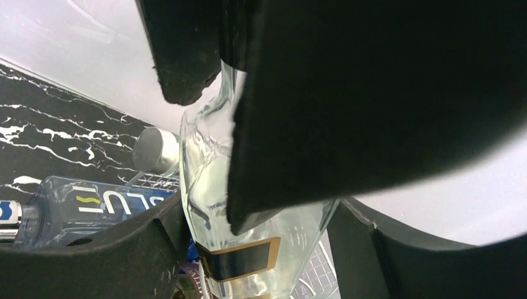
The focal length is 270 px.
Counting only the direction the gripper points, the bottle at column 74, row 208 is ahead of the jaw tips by 19 mm.
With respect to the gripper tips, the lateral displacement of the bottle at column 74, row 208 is 143 mm to the left.
